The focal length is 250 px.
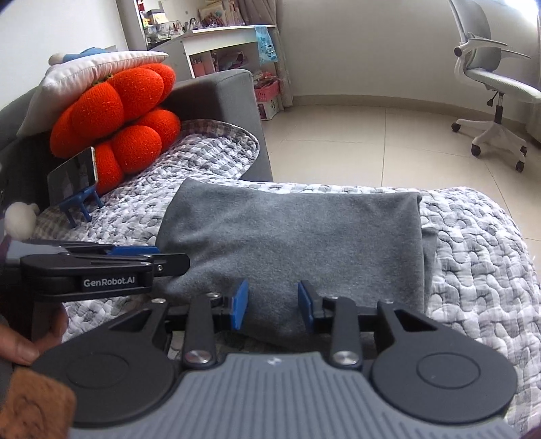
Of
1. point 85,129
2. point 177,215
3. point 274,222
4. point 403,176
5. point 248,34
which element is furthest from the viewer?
point 248,34

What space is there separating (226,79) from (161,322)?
2.067 feet

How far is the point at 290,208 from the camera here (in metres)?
0.228

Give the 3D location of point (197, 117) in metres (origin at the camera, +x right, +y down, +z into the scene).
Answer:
(-0.196, -0.283, 0.608)

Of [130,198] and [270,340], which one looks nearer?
[270,340]

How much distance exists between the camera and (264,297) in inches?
6.69

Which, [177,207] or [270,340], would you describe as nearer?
[270,340]

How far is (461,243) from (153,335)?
0.841 ft

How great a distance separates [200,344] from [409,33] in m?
2.046

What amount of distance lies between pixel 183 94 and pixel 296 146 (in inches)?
34.74

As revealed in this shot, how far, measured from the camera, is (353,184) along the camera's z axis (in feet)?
3.278

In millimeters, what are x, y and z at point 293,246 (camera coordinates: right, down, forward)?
(17, 18, 196)

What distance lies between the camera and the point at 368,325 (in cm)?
8.3

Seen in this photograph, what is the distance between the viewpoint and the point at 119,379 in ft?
0.136

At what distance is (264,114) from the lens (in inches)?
69.49

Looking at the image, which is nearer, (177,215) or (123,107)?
(177,215)

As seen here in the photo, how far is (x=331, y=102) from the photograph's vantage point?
181.9cm

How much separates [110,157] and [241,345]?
48.2cm

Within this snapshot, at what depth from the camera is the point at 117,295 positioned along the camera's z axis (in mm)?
121

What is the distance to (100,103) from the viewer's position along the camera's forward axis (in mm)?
375

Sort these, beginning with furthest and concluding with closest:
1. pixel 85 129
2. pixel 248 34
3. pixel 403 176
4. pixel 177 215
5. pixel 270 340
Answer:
pixel 248 34 > pixel 403 176 > pixel 85 129 > pixel 177 215 > pixel 270 340

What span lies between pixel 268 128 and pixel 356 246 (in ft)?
5.338

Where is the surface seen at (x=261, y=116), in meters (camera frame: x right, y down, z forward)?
(-0.073, -0.818, 1.787)
